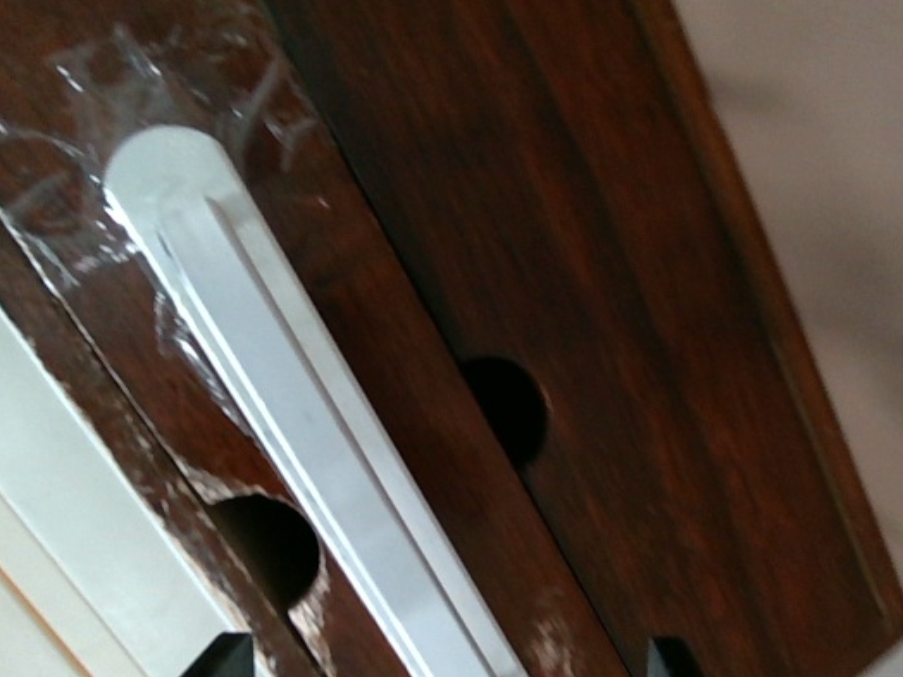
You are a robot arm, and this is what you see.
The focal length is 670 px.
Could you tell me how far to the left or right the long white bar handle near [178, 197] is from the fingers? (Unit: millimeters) Left 66mm.
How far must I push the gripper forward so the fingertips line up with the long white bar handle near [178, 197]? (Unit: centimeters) Around 1.7cm.
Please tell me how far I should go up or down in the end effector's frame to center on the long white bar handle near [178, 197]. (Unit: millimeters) Up 100mm.
